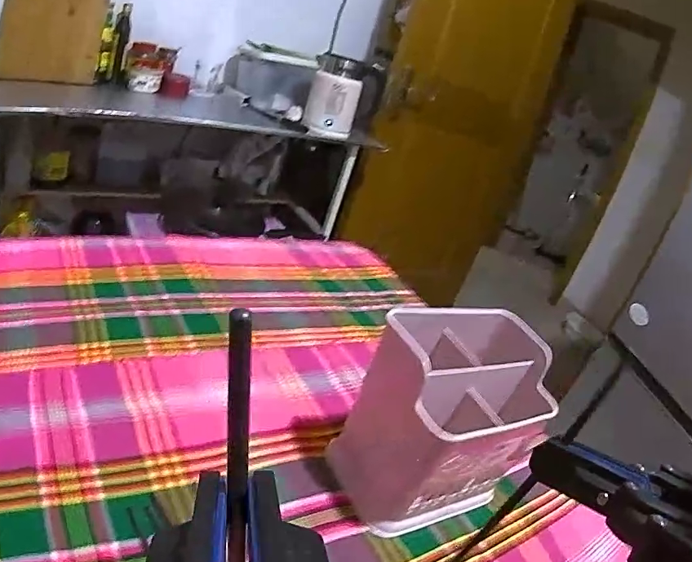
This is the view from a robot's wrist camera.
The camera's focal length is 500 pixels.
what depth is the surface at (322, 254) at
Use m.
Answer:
0.75 m
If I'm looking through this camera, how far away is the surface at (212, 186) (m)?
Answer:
1.62 m
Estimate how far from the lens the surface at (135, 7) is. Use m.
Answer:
1.31 m
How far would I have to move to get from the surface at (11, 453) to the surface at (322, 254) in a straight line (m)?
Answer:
0.54 m
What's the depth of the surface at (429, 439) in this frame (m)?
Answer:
0.31 m
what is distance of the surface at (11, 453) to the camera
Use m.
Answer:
0.28 m
